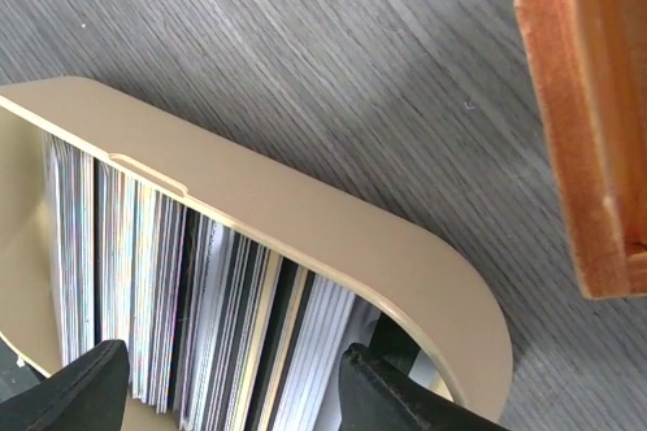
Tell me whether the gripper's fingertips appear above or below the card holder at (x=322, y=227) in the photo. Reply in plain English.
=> The gripper's fingertips appear below the card holder at (x=322, y=227) in the photo.
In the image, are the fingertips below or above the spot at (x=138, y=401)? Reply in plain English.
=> In the image, the fingertips are above the spot at (x=138, y=401).
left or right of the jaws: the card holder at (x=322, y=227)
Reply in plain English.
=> My answer: right.
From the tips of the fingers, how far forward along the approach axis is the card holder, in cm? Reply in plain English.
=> Something like 0.7 centimeters.
